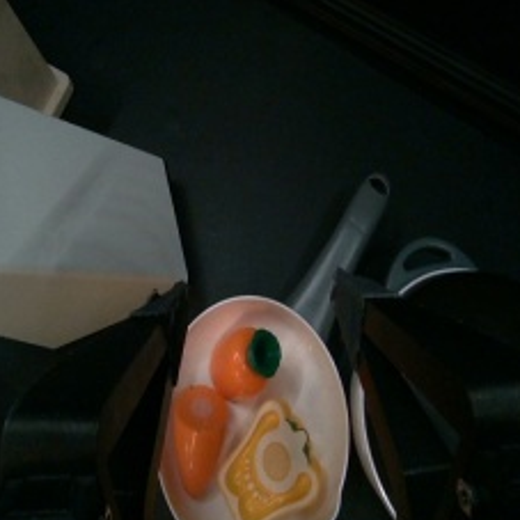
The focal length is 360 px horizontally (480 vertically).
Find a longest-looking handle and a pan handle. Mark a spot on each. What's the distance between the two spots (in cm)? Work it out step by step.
Longest-looking handle: pixel (349, 239), depth: about 22.9 cm
Pan handle: pixel (443, 257), depth: about 21.5 cm
Gap in the image plane: about 5.4 cm
Depth gap = 22.9 - 21.5 = 1.4 cm
Distance = sqrt(gap in the image plane^2 + depth gap^2) = sqrt(5.4^2 + 1.4^2) = 5.6 cm
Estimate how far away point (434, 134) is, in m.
0.28
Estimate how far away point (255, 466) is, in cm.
20.7
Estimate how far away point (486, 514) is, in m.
0.07
